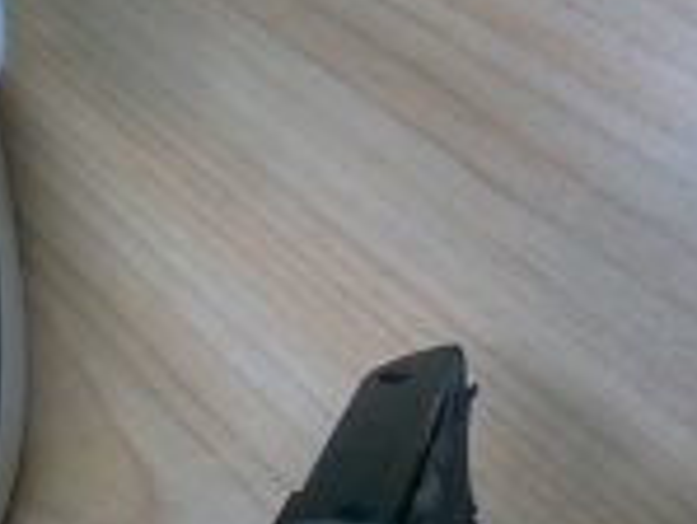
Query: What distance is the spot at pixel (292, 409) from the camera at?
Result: ~12.3 cm
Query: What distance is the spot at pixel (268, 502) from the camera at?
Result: ~12.1 cm
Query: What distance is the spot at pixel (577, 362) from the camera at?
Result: ~11.6 cm
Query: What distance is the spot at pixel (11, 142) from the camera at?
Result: ~14.0 cm
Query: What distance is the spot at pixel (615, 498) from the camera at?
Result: ~11.1 cm
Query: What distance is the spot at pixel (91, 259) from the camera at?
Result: ~13.3 cm
